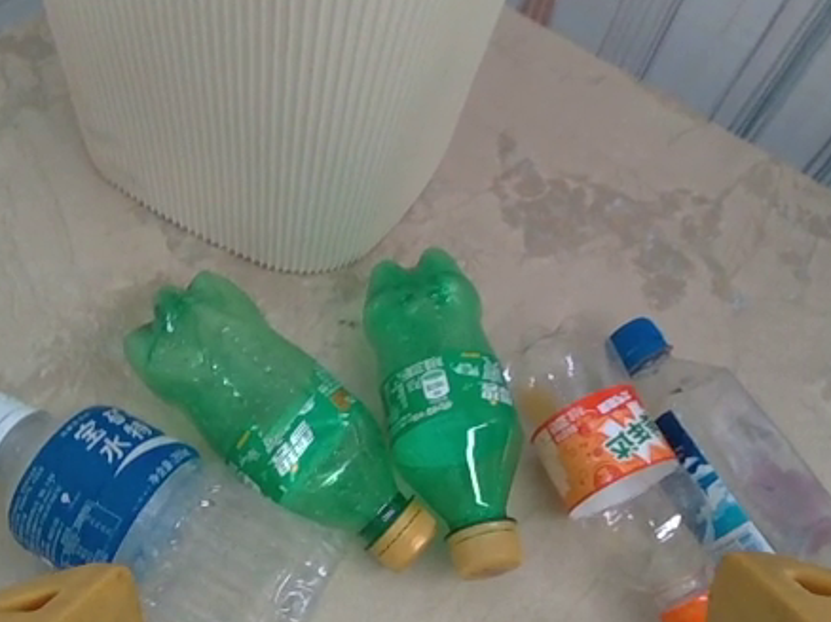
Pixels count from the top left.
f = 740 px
Q1. Is the gripper's right side, from the camera's view, the side facing the blue cap at (x=636, y=342)?
A1. Yes

Q2. In the camera image, does the white-labelled bottle at (x=712, y=420) fail to be on the gripper's right?
A2. No

Q3. Nudging the blue cap at (x=636, y=342) sideways with fingers on its right side in the camera's view: toward the gripper or away from the gripper?
A3. Toward the gripper

